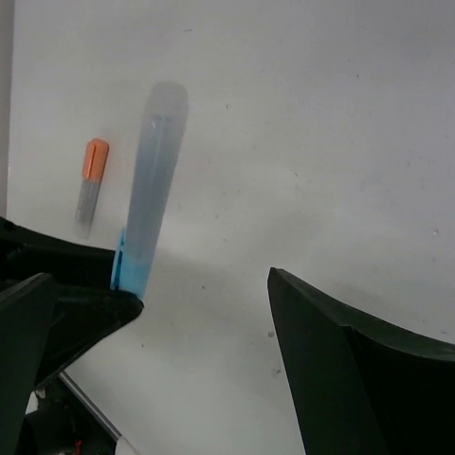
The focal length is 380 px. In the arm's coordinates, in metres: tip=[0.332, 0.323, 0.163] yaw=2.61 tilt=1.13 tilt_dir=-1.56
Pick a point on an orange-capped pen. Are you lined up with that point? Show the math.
Orange-capped pen: at (92, 179)
Spot straight below the gripper: (320, 260)
Error right in the picture ~ -0.251 m
Error up in the picture ~ 0.079 m
Picture right, in the arm's axes = (cos(yaw), sin(yaw)) = (cos(2.61), sin(2.61)) = (-0.862, 0.507)
Picture up, in the arm's axes = (-sin(yaw), cos(yaw)) = (-0.507, -0.862)
Move = error right * picture right + error up * picture up = -0.251 * (-0.862, 0.507) + 0.079 * (-0.507, -0.862) = (0.176, -0.195) m
New position = tip + move = (0.332, 0.323) + (0.176, -0.195) = (0.508, 0.128) m
Distance to move = sqrt(0.176**2 + (-0.195)**2) = 0.263 m
Lined up (within 0.02 m)? 0.263 >= 0.02, so no
